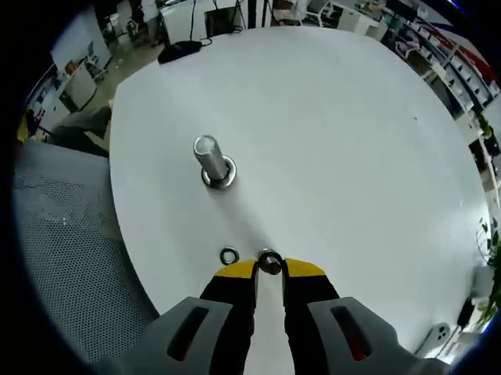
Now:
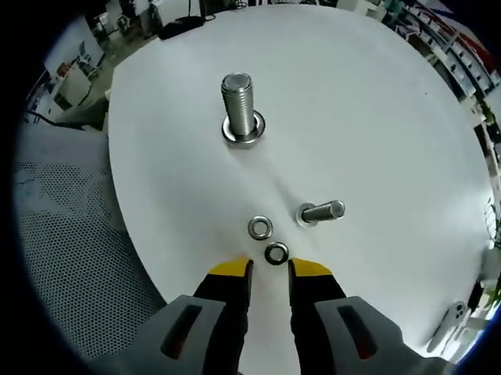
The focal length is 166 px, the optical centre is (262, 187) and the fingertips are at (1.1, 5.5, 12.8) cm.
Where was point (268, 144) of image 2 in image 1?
[244, 185]
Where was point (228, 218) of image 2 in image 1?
[208, 244]
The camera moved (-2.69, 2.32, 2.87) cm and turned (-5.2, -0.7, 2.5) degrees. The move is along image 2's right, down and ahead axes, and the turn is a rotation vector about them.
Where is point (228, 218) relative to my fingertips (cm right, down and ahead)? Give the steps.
In image 1: (208, 244)
Lens distortion: too large to triangulate
Estimated depth ~ 13.3 cm
Right of the camera = (x - centre x) * depth / focal length = (228 - 262) * 13.3 / 166 = -2.7 cm
Down from the camera = (y - centre y) * depth / focal length = (218 - 187) * 13.3 / 166 = 2.5 cm
Offset = (right, down, depth) - fingertips = (-2.7, 2.5, 13.3) - (1.1, 5.5, 12.8) = (-3.8, -3.0, 0.5) cm
Between the fingers? no
